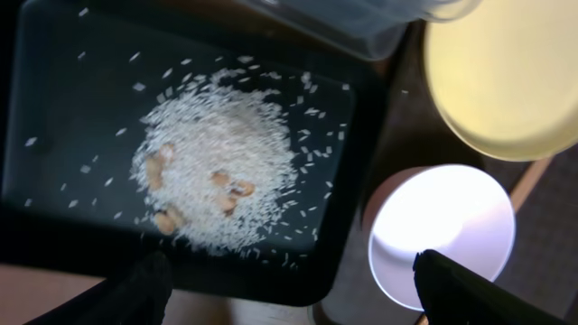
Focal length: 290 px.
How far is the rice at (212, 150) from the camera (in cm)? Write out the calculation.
Actual span ≈ 12.4 cm
Edge pixels: (173, 99), (267, 223)
Span in the image = √((267 - 173)² + (223 - 99)²) = 156 px
Distance from the camera = focal length · actual span / span in the image = 290 · 12.4 / 156 = 23.1 cm
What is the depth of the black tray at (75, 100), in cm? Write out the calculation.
Actual span ≈ 26.4 cm
Edge pixels: (8, 121), (365, 175)
Span in the image = √((365 - 8)² + (175 - 121)²) = 361 px
Distance from the camera = focal length · actual span / span in the image = 290 · 26.4 / 361 = 21.2 cm
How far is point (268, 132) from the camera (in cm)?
23.4
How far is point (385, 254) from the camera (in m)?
0.268
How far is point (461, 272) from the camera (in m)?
0.075
